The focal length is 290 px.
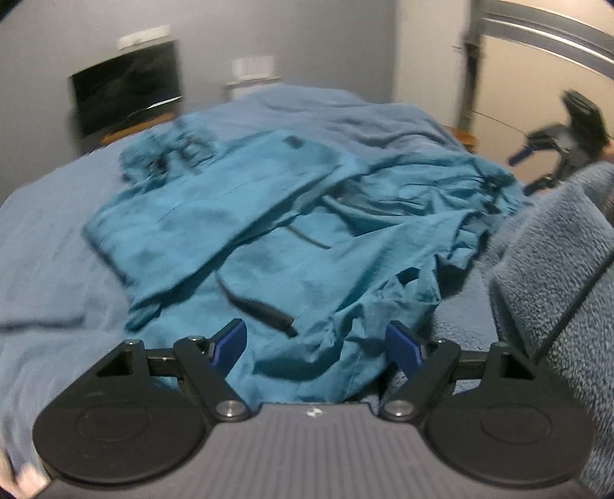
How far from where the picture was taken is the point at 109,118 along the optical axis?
142.7 centimetres

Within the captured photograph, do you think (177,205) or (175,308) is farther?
(177,205)

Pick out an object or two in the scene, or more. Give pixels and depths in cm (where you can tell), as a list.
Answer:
- blue blanket (50, 245)
- teal zip jacket (291, 230): 49.3 cm
- dark monitor (127, 90): 138.7 cm

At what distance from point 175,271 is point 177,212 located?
0.170m

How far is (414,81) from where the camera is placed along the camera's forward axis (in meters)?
2.465

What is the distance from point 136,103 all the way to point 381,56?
7.899 ft

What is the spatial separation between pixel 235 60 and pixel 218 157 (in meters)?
1.747

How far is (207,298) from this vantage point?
371 millimetres

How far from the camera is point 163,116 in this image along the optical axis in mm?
1618

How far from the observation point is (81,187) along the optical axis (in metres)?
0.596

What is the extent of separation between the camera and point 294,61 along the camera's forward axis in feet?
6.708

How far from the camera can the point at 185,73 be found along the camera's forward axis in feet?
5.479

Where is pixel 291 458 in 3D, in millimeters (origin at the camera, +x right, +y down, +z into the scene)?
(-4, 42, 49)

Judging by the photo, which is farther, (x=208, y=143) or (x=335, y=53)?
(x=335, y=53)

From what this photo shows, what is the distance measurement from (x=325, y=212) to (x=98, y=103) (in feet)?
6.366

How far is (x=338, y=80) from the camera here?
2354mm

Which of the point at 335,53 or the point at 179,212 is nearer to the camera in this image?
the point at 179,212

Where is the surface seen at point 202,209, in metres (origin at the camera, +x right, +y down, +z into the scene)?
(-0.204, -0.090, 0.496)
